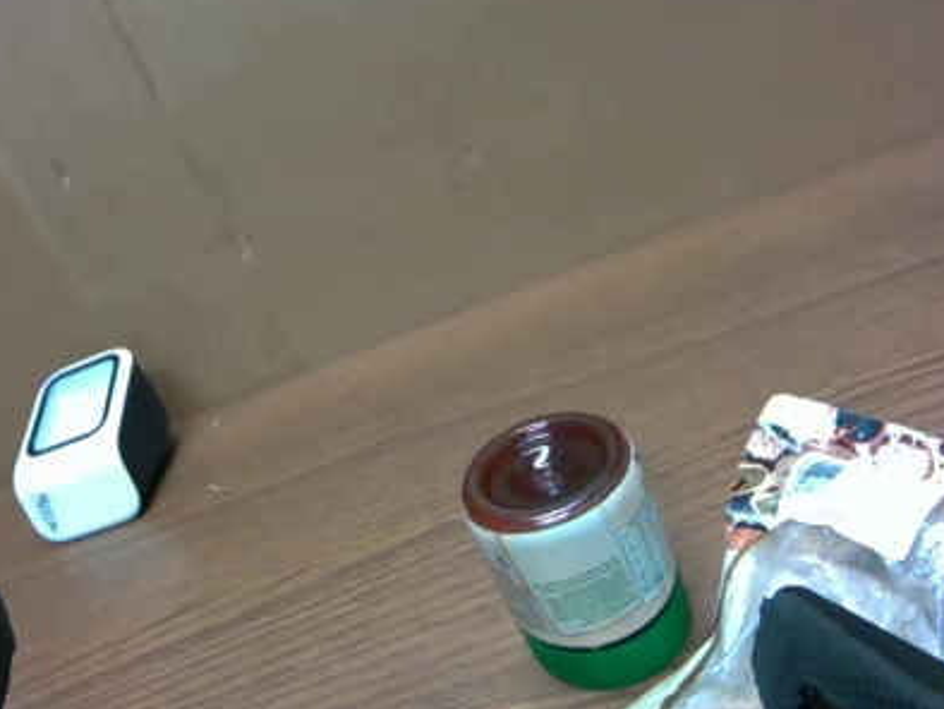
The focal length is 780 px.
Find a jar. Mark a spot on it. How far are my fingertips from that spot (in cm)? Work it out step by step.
Where the fingertips would meet: at (386, 622), depth ≈ 9.5 cm
Jar: at (564, 516), depth ≈ 24.9 cm
Forward = object depth - fingertip depth = 24.9 - 9.5 = 15.4 cm
Right of the fingertips ≈ 5.7 cm
Down from the fingertips ≈ 2.3 cm
Total distance = sqrt(forward^2 + right^2 + down^2) = sqrt(15.4^2 + 5.7^2 + 2.3^2) = 16.6 cm
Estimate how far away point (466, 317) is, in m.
0.607
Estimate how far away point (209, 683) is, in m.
0.374
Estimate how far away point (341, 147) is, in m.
0.574
